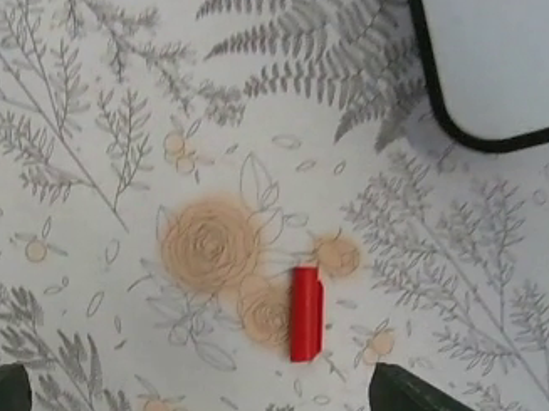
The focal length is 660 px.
**Which way, and how far, should the hand shift sideways to be centered on the small red cap (centimetres)? Just the number. Positive means left.**
-4.5

